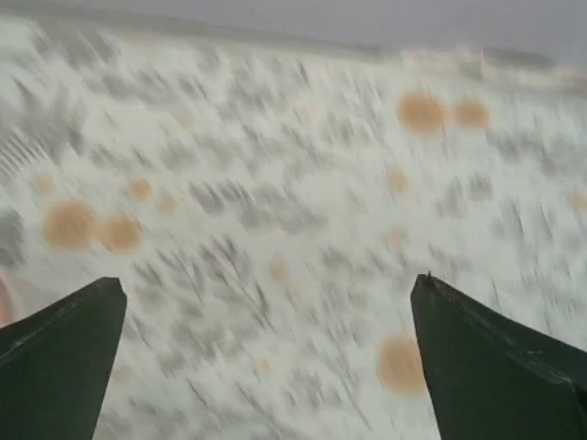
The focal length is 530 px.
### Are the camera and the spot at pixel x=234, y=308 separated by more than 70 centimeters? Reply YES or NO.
NO.

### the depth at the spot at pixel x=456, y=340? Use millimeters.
116 millimeters.

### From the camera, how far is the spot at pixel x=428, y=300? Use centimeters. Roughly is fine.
14 centimeters.

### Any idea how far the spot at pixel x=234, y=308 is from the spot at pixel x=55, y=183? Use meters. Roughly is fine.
0.16 meters.

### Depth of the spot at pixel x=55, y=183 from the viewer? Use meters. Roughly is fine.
0.38 meters.

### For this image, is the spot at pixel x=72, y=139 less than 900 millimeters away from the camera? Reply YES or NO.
YES.

